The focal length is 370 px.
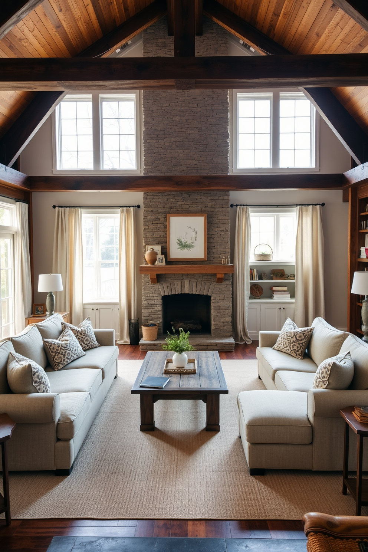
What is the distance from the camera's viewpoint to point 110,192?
674 centimetres

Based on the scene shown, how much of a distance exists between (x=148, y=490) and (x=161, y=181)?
15.0ft

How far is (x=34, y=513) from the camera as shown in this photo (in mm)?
2400

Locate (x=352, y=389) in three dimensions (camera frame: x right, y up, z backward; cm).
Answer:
(133, -89, -294)

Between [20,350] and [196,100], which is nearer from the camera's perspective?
[20,350]

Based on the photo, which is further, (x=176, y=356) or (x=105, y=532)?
(x=176, y=356)

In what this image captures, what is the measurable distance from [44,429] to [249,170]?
5543 mm

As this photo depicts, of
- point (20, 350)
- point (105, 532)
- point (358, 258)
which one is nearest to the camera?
point (105, 532)

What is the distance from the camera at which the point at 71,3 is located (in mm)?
4770

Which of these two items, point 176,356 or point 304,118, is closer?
point 176,356

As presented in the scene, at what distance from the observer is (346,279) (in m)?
7.00

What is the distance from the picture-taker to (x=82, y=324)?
4695 mm

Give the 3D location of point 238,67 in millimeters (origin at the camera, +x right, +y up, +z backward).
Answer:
(512, 1947, -3496)

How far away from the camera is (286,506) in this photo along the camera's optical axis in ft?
8.01

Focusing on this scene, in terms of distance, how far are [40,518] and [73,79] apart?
11.6 ft

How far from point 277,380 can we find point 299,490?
1.23 m

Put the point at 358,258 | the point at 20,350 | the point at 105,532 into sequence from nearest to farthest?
1. the point at 105,532
2. the point at 20,350
3. the point at 358,258

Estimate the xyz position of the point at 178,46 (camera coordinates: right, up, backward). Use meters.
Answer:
(-0.05, 2.16, -3.52)

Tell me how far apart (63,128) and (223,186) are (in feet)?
10.6

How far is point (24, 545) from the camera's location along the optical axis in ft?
7.03

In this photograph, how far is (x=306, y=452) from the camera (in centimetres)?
279

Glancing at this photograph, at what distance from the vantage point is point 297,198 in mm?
6875

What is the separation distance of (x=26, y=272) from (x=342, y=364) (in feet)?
17.1
